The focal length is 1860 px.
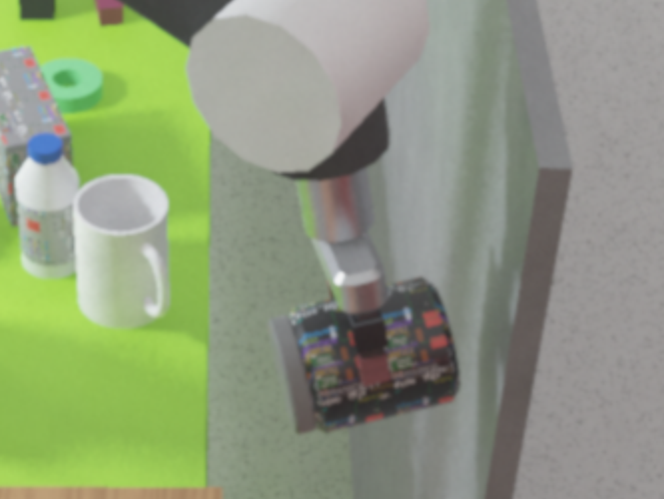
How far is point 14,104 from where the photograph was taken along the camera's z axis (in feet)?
5.770

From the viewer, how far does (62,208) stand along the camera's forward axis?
166.9cm

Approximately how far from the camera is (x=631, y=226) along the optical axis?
2.907m

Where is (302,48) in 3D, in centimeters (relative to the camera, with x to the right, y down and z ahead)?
(-1.7, -11.5, 108.3)

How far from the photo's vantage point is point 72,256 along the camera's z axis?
171.3 cm

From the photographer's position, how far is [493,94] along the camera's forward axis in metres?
1.287

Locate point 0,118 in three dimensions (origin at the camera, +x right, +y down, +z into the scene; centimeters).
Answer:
(-30.9, -12.2, 174.1)

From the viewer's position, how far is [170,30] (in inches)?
45.44

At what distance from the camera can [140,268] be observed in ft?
5.351

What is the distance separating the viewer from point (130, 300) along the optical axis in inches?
64.97

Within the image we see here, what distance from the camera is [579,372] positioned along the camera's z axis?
2650 millimetres
